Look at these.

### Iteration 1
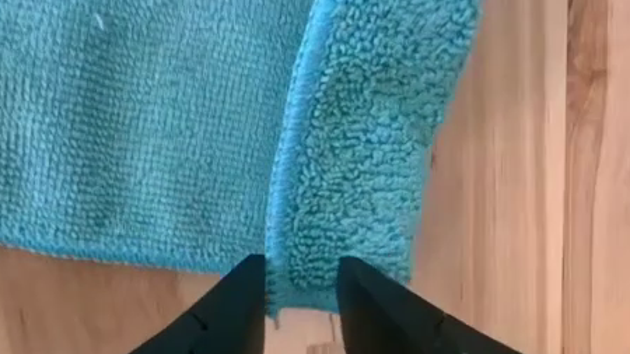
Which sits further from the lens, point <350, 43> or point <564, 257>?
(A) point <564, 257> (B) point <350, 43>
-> A
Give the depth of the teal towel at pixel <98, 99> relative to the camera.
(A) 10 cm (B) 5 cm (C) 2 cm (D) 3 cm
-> A
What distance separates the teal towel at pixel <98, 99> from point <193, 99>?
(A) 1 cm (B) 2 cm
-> B

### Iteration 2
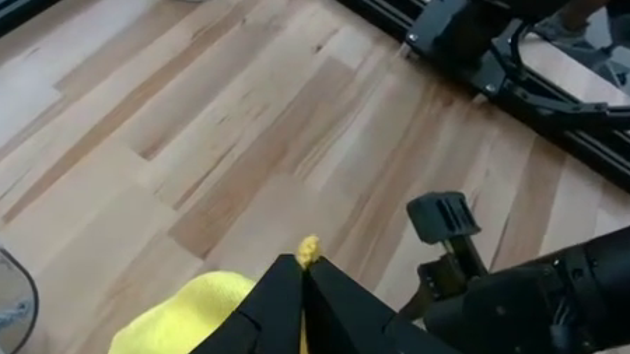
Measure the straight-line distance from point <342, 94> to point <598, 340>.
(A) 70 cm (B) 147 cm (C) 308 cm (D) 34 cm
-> D
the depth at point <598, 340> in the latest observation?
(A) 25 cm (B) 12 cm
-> A
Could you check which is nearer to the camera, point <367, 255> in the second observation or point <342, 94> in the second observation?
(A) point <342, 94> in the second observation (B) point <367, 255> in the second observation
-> B
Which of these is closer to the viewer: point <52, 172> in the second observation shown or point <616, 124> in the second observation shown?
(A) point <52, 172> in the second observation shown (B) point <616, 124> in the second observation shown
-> A
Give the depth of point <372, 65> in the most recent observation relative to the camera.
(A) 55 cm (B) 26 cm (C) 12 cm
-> A
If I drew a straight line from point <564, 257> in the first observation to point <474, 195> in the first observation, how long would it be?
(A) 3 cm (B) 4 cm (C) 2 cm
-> B
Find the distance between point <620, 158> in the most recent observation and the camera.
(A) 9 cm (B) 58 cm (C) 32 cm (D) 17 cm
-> B
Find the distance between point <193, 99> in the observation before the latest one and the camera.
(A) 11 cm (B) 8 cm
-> A
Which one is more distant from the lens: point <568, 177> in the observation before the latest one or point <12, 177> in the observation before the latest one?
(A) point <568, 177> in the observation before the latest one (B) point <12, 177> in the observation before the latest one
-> A
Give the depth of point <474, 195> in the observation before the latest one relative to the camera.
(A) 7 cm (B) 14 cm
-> B
